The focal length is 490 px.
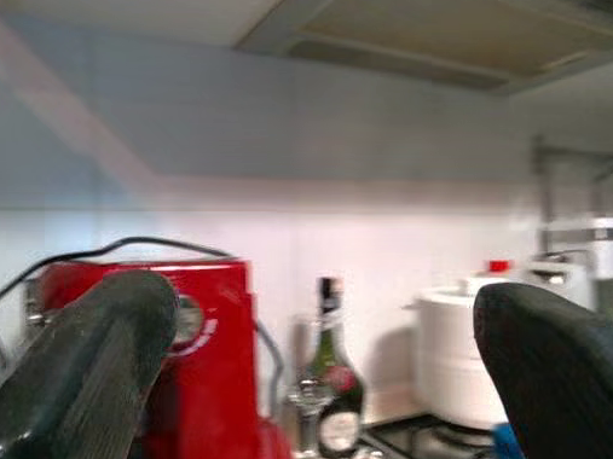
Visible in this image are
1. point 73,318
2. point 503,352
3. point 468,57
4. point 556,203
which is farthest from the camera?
point 556,203

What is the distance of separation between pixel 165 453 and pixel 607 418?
484mm

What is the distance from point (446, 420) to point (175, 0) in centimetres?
65.7

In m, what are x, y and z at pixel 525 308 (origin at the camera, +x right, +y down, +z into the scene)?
(0.037, 0.013, 0.084)

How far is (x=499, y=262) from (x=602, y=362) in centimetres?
88.1

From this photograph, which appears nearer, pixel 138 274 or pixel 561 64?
pixel 138 274

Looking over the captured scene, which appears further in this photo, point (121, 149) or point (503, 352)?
point (121, 149)

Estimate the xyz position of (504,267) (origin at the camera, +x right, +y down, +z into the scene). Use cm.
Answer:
(34.8, 6.8, 87.7)

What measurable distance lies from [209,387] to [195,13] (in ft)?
1.434

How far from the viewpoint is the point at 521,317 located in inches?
3.31

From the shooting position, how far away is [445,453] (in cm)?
63.1

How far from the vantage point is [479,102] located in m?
0.951

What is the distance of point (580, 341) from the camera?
0.071 metres

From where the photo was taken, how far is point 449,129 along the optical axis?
35.97 inches

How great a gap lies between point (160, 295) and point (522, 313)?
2.50 inches

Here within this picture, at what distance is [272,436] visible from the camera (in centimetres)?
55.1

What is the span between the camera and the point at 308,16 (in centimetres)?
61.3

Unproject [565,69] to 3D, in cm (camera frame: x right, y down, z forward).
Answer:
(44.2, -27.4, 86.7)

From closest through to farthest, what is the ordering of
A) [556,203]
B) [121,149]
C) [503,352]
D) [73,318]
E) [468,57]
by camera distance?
[73,318] → [503,352] → [121,149] → [468,57] → [556,203]

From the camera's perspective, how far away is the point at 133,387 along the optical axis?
2.94 inches

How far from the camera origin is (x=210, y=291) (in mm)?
452

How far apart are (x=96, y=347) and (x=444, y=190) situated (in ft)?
2.917

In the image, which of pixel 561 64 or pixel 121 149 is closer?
pixel 121 149
